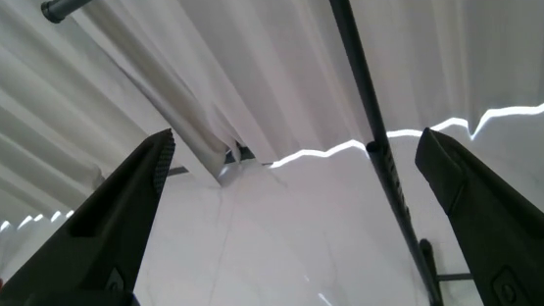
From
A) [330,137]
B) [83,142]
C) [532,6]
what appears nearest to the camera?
[532,6]

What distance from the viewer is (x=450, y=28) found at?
40.47 inches

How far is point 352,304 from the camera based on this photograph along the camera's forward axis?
105.5 cm

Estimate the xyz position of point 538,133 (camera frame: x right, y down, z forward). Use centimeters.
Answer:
(96.2, -6.9, 115.3)

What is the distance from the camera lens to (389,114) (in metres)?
1.328

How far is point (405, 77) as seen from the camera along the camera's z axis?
3.903 feet

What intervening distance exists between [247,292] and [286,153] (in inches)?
25.94

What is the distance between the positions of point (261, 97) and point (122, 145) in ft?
2.857

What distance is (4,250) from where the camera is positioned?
2.206 metres

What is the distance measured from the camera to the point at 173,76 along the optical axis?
129.9 centimetres

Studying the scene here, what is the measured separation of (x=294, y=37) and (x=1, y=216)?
2497 millimetres

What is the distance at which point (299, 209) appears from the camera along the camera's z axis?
1385 millimetres

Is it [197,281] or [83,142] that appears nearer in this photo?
[197,281]

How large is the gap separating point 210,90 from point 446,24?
0.872 m

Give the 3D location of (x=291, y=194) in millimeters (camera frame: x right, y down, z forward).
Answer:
(88, 188, 1454)

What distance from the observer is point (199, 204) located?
65.88 inches

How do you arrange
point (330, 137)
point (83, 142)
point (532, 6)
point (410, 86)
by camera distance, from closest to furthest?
point (532, 6) → point (410, 86) → point (330, 137) → point (83, 142)

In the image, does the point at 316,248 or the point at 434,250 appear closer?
the point at 434,250

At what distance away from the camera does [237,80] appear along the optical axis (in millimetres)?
1261

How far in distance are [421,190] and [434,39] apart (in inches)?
21.27

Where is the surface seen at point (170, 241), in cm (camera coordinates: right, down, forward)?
(-50.5, 43.9, 159.0)

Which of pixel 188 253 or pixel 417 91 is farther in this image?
pixel 188 253

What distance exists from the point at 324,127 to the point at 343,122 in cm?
8.4
